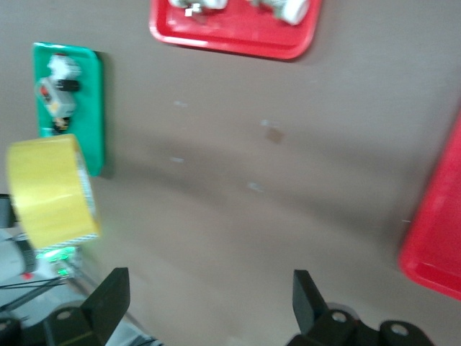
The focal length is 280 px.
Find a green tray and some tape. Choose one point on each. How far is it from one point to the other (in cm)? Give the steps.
Green tray: at (87, 124), depth ≈ 76.7 cm
Tape: at (50, 187), depth ≈ 28.5 cm
Difference across the image ≈ 26.2 cm
Depth difference = 76.7 - 28.5 = 48.2 cm
Straight-line distance = sqrt(difference across the image^2 + depth difference^2) = sqrt(26.2^2 + 48.2^2) = 54.9 cm
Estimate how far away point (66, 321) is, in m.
0.10
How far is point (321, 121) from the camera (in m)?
0.48
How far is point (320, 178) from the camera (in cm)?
50.3
